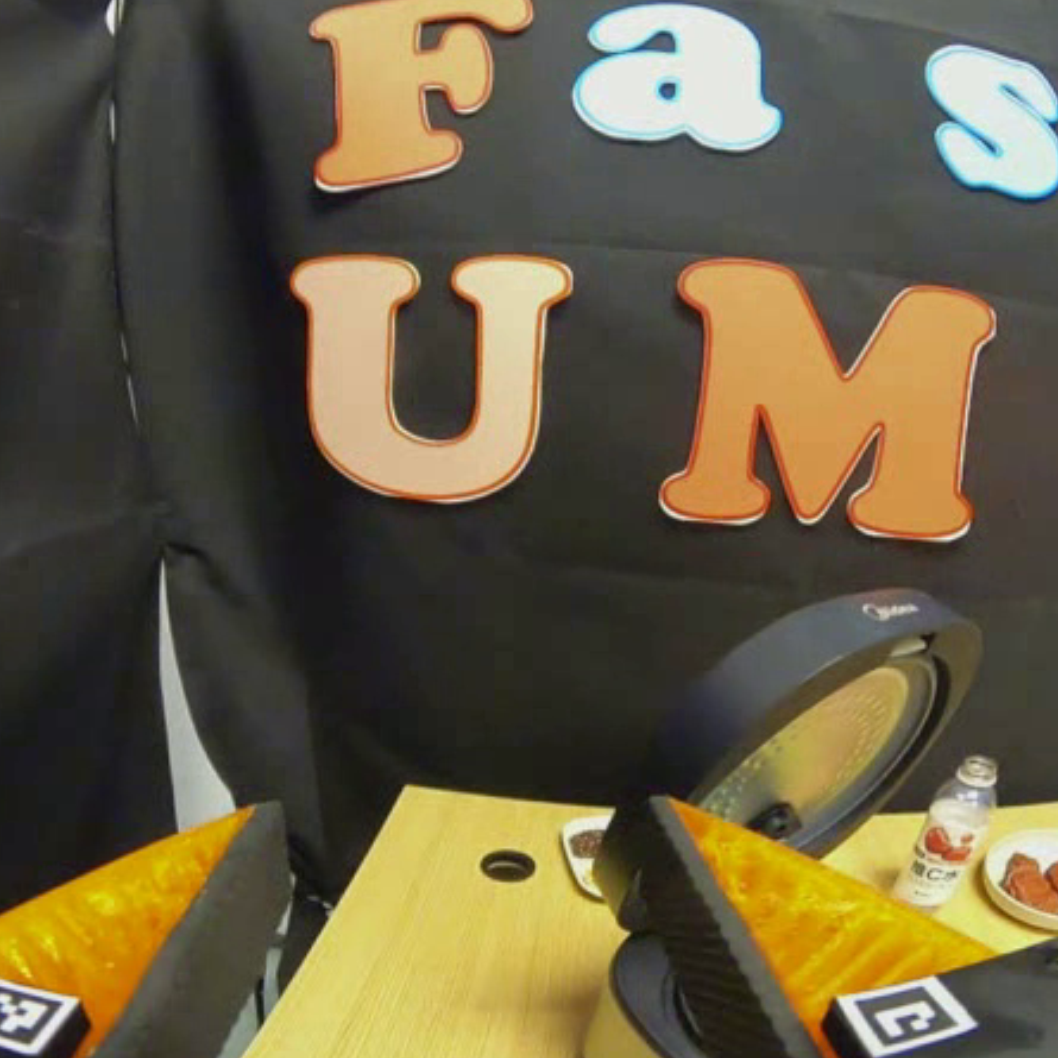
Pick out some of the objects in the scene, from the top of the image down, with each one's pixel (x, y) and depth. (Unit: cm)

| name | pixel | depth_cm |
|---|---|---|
| blue letter | [707, 86] | 70.7 |
| brown letter | [353, 303] | 86.4 |
| brown letter | [769, 364] | 74.4 |
| clear plastic bottle | [952, 838] | 52.3 |

